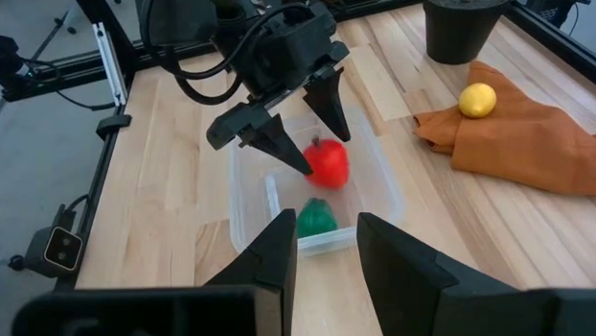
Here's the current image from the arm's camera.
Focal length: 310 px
**Question:** So how far away from us is point <233, 182> in this picture in centimeters? No need to be exact. Answer in JSON.
**Answer:** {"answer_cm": 33}

**Question:** Work out whether point <108, 187> or point <497, 139> is the more distant one. Answer in JSON.
**Answer:** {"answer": "point <108, 187>"}

**Question:** What's the camera depth reading for point <50, 132> in centimeters? No need to be exact. Answer in JSON.
**Answer:** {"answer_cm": 204}

